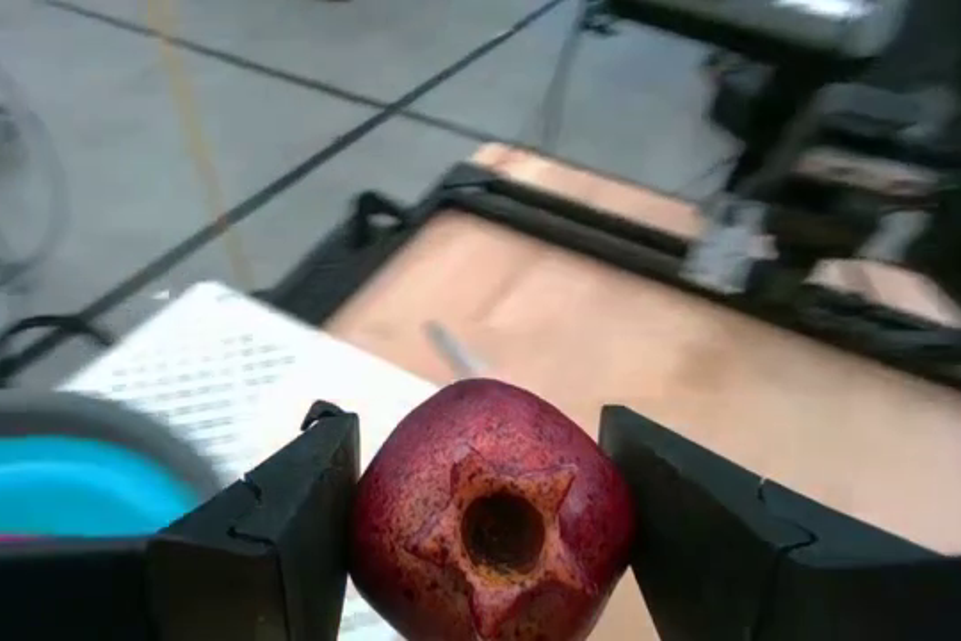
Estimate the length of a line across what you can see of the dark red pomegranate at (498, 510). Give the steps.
Physical size: about 4.2 cm
Opposite edges: (353, 510), (630, 510)
Size in the image = 630 - 353 = 277 px
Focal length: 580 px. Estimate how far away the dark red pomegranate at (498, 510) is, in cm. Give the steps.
Distance from the camera = focal length * physical size / size in the image = 580 * 4.2 / 277 = 8.8 cm
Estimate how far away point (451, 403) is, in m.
0.091
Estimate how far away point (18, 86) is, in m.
2.807
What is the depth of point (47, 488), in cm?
21.1
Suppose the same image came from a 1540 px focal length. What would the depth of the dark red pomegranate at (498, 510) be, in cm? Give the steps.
Distance from the camera = focal length * physical size / size in the image = 1540 * 4.2 / 277 = 23.4 cm
